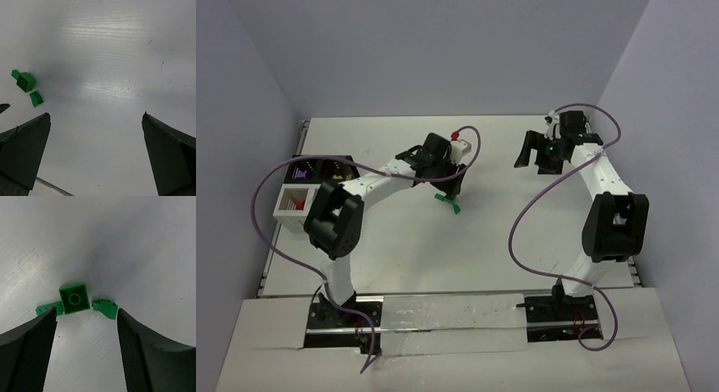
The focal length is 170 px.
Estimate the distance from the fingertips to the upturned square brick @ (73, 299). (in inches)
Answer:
2.2 inches
